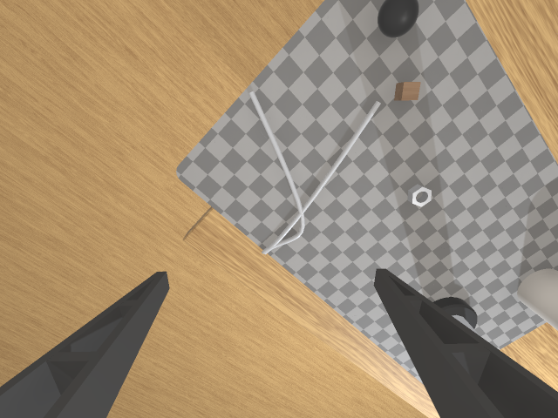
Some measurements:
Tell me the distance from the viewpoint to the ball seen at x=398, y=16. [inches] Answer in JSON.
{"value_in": 10.3}
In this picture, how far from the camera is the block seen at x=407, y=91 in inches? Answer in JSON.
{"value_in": 12.0}
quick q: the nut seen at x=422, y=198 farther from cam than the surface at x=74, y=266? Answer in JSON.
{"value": false}
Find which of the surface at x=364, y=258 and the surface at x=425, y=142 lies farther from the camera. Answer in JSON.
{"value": "surface at x=364, y=258"}
